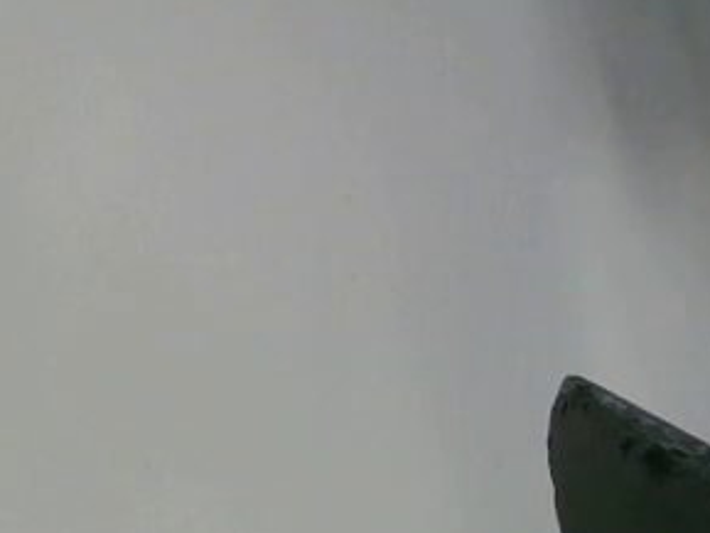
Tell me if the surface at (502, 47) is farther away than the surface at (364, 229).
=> Yes.
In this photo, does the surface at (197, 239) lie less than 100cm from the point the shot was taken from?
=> Yes.
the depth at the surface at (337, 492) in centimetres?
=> Approximately 40.4cm.
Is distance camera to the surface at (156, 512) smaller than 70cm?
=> Yes.
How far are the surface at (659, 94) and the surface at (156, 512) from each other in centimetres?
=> Approximately 40.6cm.
